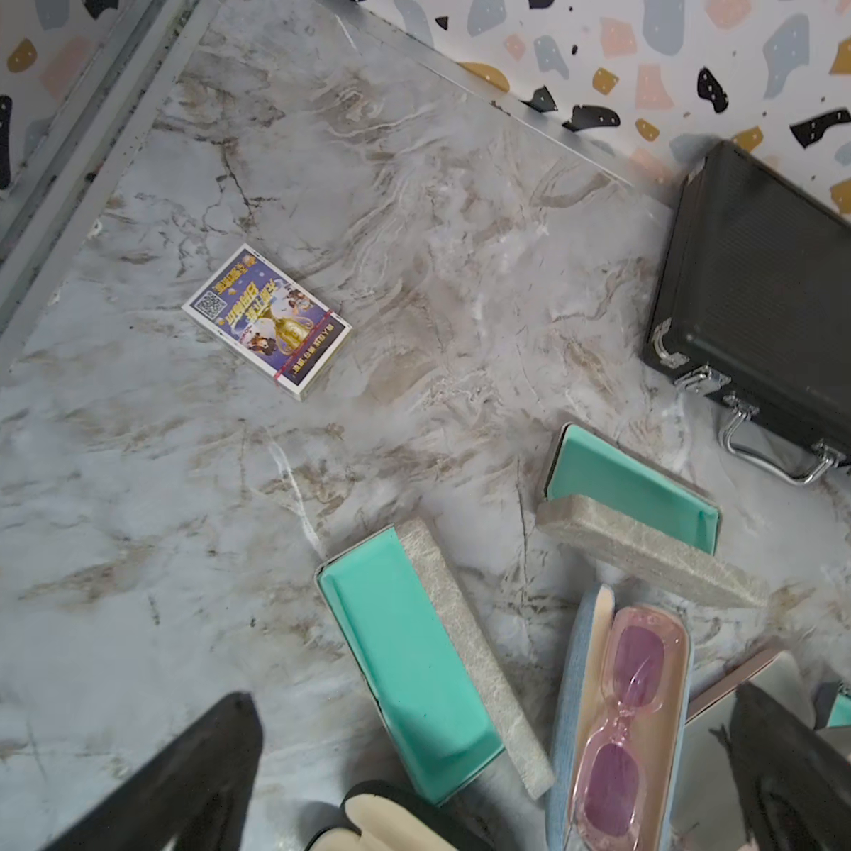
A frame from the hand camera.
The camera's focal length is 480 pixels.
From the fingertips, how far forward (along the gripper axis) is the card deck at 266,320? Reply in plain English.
Counting only the direction the gripper points, the card deck at 266,320 is ahead of the jaw tips by 0.26 m.
